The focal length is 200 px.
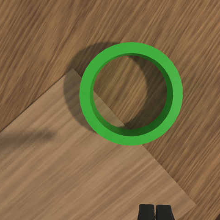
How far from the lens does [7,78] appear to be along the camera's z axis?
0.694 feet

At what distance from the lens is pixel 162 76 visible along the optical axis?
203 mm

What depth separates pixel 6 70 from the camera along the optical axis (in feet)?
0.69

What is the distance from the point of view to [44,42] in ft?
0.67

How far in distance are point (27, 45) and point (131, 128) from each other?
0.13 m

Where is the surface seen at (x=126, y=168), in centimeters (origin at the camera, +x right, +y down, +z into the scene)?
(1.9, 6.5, 22.0)

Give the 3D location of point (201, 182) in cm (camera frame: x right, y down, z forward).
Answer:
(10.7, 8.4, 22.2)

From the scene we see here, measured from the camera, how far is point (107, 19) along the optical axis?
0.20 metres

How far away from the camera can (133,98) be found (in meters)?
0.21

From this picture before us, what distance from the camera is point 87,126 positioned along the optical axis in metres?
0.21

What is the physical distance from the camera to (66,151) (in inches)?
8.65

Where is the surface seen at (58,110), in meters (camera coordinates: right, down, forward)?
(-0.051, 0.000, 0.212)

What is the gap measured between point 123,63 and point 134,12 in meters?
0.05

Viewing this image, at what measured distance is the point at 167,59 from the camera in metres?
0.17
